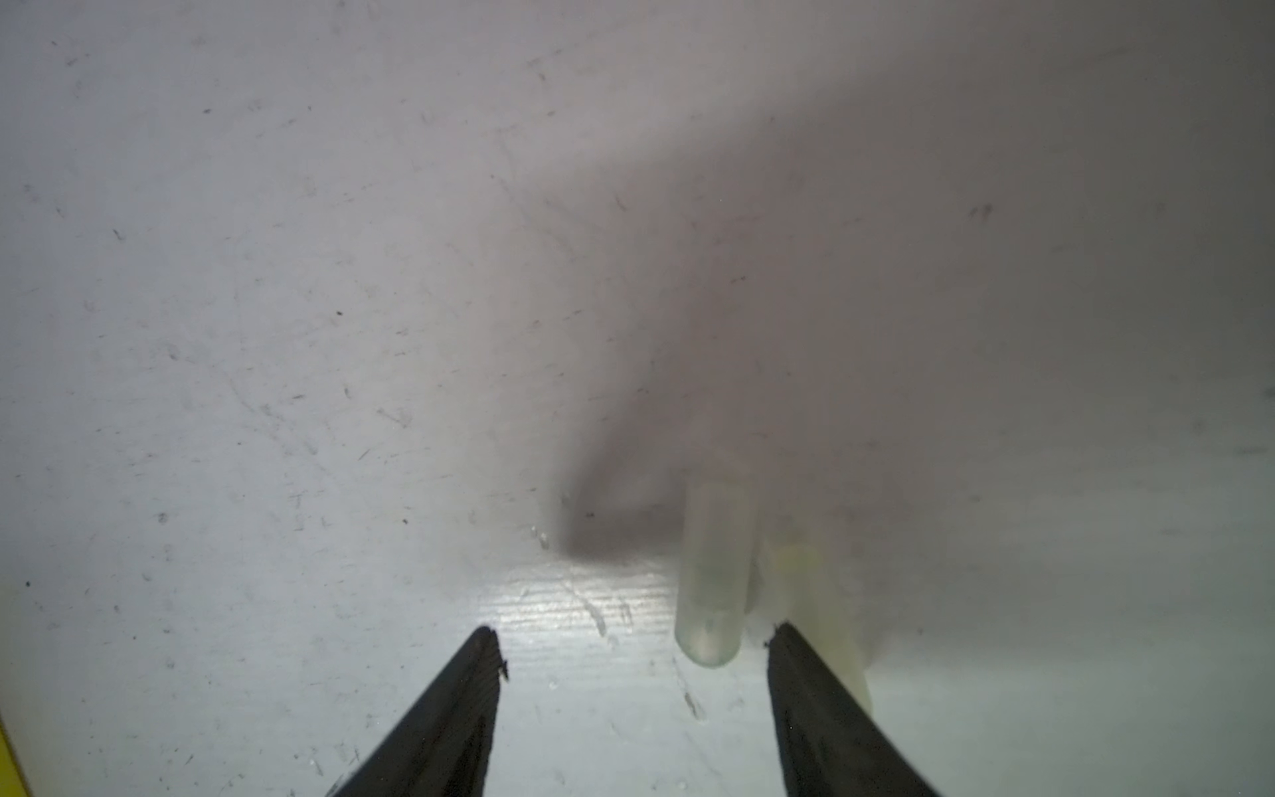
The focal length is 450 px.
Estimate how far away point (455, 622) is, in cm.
12.4
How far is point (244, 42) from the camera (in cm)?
10.9
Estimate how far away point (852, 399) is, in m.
0.096
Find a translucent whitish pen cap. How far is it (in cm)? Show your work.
Position in the image: (706, 579)
Opposite edges: (707, 666), (724, 476)
Span in the image = sqrt((724 - 707)**2 + (666 - 476)**2) = 191 px
Actual span ~ 4.6 cm
Distance from the camera = focal length * actual span / span in the image = 450 * 4.6 / 191 = 10.8 cm
